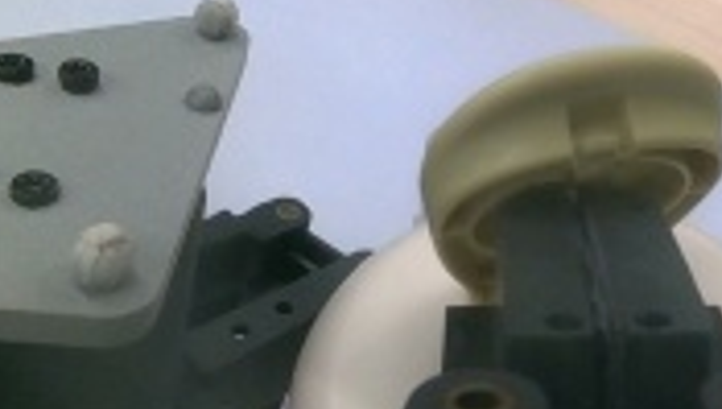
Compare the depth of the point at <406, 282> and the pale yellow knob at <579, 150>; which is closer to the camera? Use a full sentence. Out of the point at <406, 282> and the pale yellow knob at <579, 150>, closest to the camera is the pale yellow knob at <579, 150>.
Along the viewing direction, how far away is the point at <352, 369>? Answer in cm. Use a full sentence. Measured from the camera, the point at <352, 369> is 12.4 cm away.
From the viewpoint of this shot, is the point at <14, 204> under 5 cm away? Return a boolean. false
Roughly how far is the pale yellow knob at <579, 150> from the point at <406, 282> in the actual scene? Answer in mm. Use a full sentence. Between the pale yellow knob at <579, 150> and the point at <406, 282>, the distance is 47 mm.
